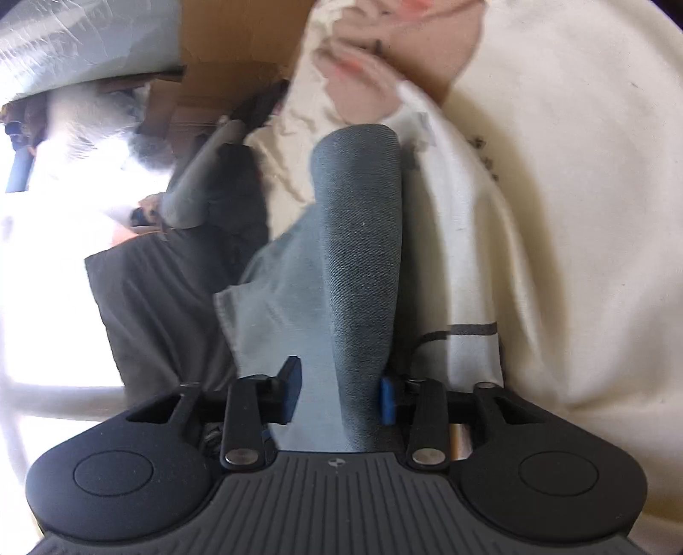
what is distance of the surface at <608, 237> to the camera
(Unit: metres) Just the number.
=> 0.07
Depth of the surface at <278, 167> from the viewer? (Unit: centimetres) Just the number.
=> 41
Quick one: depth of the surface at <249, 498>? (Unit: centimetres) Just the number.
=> 5
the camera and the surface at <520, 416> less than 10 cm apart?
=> yep
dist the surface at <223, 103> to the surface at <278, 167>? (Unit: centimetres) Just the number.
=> 35
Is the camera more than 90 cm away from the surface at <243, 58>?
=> nope
